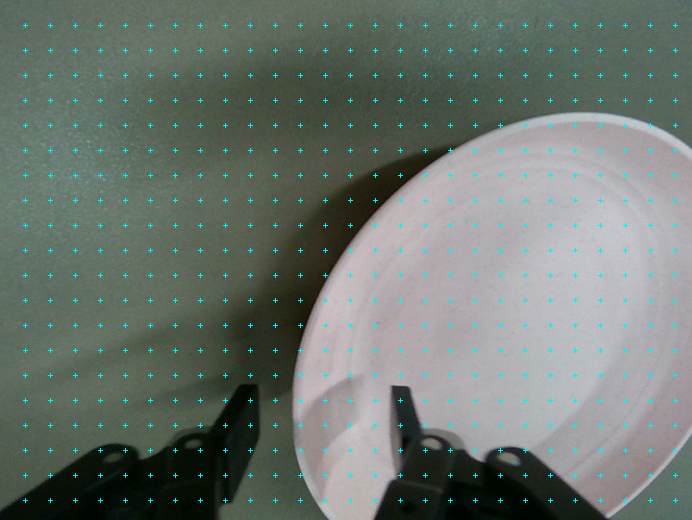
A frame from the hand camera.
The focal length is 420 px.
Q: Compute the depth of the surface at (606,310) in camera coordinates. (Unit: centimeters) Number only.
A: 19.0
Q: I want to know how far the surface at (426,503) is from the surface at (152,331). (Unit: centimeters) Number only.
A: 11.1
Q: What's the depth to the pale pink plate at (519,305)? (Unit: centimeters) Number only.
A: 17.9
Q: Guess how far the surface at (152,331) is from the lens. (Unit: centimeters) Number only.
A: 15.0
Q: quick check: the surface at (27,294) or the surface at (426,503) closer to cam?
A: surface at (426,503)
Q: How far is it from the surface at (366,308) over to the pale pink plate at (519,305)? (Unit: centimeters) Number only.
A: 6.8
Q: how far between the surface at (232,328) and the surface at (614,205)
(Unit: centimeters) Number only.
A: 16.2
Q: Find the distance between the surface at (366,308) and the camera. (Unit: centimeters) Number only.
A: 16.1
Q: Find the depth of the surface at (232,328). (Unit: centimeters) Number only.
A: 15.7
